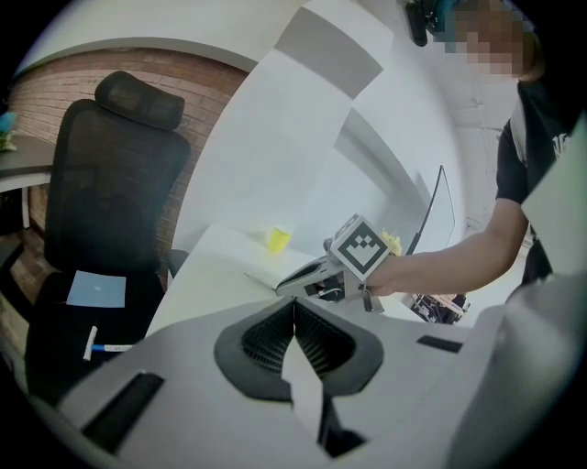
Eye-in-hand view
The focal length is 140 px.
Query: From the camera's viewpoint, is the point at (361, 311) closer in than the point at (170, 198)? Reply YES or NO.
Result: YES.
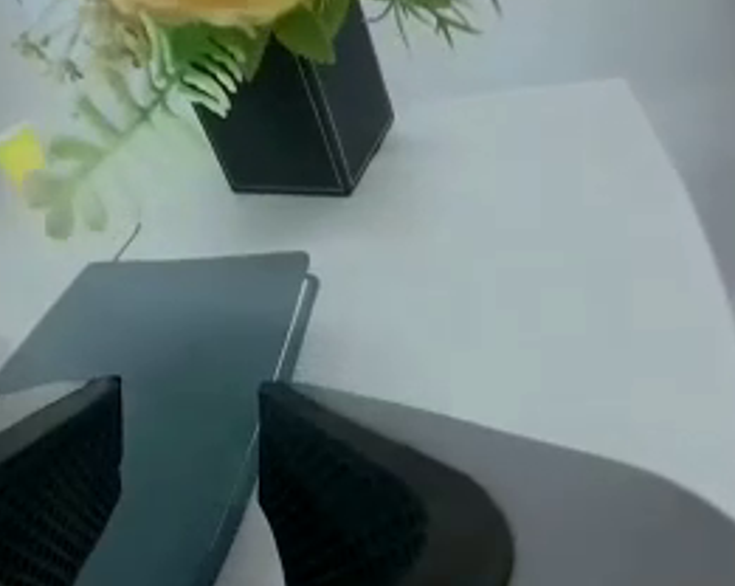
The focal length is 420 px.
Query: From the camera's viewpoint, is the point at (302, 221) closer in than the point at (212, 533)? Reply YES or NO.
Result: NO.
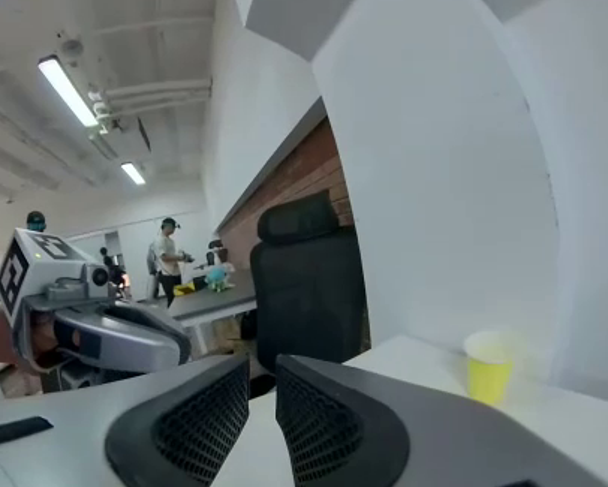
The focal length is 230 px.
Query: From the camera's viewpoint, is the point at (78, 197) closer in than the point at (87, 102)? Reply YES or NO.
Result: NO.
